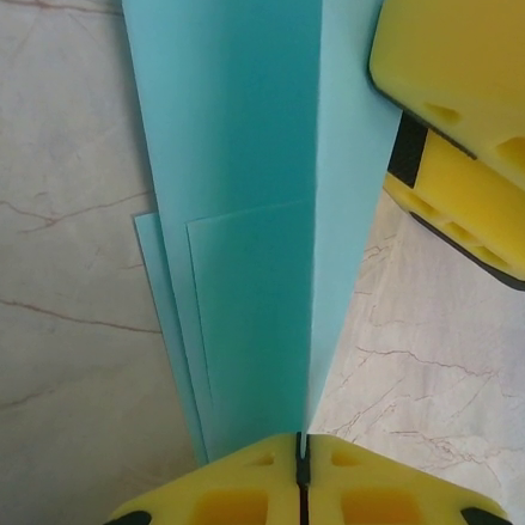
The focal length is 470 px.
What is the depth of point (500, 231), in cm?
11.0
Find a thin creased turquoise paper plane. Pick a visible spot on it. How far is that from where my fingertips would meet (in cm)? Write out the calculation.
Where the fingertips would meet: pixel (303, 460), depth ≈ 9.3 cm
Thin creased turquoise paper plane: pixel (270, 130), depth ≈ 7.4 cm
Ahead = object depth - fingertip depth = 7.4 - 9.3 = -1.9 cm
Right of the fingertips ≈ -0.5 cm
Down from the fingertips ≈ -5.9 cm
Straight-line distance = √(ahead² + right² + down²) = √((-1.9)² + (-0.5)² + (-5.9)²) = 6.2 cm
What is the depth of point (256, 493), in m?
0.07
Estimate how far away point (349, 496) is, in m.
0.07
